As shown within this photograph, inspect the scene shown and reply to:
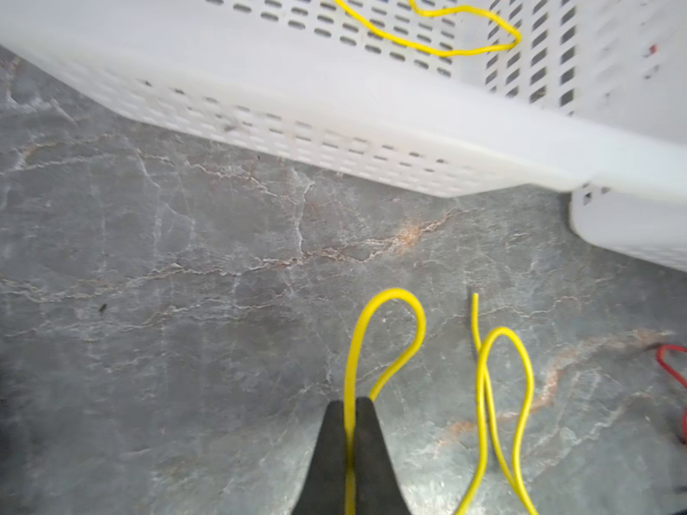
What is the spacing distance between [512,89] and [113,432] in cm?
24.6

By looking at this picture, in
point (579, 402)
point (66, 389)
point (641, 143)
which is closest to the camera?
point (641, 143)

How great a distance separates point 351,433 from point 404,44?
20.1 centimetres

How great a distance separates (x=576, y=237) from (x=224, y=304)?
21.6 centimetres

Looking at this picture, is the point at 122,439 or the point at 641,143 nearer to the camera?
the point at 641,143

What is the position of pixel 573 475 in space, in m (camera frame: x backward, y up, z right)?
(-0.159, -0.111, 0.125)

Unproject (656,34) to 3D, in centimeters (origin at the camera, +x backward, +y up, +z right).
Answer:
(-9.8, 7.1, 10.7)

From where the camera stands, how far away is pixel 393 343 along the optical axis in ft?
0.508

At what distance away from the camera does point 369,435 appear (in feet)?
0.254

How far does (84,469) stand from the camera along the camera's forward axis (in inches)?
4.85

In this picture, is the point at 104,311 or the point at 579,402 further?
the point at 579,402

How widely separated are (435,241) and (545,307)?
0.254 feet

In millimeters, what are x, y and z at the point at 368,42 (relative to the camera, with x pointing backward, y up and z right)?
(-177, 124, 16)

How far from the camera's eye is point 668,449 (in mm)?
172

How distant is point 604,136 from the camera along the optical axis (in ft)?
0.210

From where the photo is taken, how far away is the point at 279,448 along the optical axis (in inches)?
5.40

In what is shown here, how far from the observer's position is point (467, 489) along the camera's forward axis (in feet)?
0.487

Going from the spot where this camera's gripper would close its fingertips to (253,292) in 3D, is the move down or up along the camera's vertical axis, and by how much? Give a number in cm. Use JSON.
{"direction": "up", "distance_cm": 3.3}

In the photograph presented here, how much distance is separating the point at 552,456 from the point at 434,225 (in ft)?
0.439

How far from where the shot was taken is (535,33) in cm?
14.7

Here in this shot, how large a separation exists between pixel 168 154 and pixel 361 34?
0.431 feet

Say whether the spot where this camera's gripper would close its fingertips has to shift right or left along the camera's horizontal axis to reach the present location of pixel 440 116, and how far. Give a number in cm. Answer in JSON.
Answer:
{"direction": "right", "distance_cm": 2.0}

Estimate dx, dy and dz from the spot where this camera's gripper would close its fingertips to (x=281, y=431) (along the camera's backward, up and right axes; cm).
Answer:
(-4.4, -2.7, -2.9)

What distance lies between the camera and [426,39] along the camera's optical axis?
0.188m

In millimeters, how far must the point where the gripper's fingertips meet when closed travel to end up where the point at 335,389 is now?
53

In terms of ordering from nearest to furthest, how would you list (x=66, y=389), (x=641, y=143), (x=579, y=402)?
(x=641, y=143) → (x=66, y=389) → (x=579, y=402)
